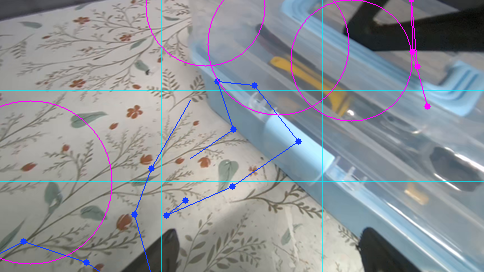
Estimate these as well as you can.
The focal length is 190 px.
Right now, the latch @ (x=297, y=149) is 5.3 cm from the gripper tips.
